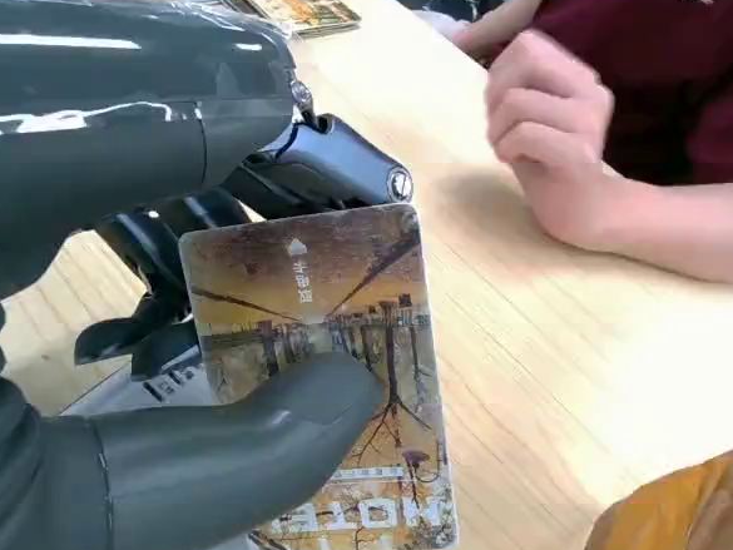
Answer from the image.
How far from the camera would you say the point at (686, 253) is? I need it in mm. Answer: 316 millimeters.
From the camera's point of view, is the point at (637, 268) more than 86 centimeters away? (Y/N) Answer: N.
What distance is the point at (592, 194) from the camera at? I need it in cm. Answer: 29.4 centimeters.
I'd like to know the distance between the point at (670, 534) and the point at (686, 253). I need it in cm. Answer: 20.3 centimeters.
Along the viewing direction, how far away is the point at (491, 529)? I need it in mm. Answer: 210 millimeters.
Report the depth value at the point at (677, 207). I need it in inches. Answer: 12.1 inches.
